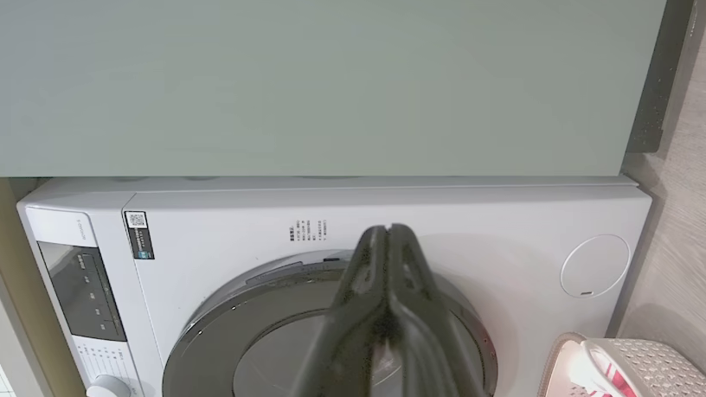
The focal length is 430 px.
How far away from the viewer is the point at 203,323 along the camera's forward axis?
0.565 metres

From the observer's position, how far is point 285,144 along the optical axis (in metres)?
0.530

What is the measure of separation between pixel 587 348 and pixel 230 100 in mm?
564

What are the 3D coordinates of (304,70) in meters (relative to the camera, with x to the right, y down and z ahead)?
(-0.055, -0.148, 0.497)

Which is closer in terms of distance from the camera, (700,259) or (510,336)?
(700,259)

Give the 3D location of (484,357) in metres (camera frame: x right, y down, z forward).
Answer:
(0.196, 0.237, 0.610)

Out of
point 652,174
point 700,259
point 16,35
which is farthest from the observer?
point 652,174

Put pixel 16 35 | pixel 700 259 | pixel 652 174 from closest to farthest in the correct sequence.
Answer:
pixel 16 35 < pixel 700 259 < pixel 652 174

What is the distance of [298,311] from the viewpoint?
1.959 ft

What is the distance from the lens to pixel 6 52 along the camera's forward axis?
0.471 m

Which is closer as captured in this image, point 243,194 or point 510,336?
point 243,194

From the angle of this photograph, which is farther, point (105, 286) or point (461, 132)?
point (105, 286)

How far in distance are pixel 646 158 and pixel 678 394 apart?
1.162 feet

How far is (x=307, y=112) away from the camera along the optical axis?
1.692 feet

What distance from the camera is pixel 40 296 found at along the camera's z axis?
0.588m

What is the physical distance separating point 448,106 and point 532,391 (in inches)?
21.43

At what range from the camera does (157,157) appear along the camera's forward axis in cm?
52.8

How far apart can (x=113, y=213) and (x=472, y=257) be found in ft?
1.564

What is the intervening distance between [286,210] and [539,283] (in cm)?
39.6

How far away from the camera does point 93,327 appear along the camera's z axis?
0.627 m

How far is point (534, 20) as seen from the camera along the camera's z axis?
48.7 cm

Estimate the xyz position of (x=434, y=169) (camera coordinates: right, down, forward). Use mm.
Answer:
(110, -38, 554)

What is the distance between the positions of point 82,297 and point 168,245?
0.159 m
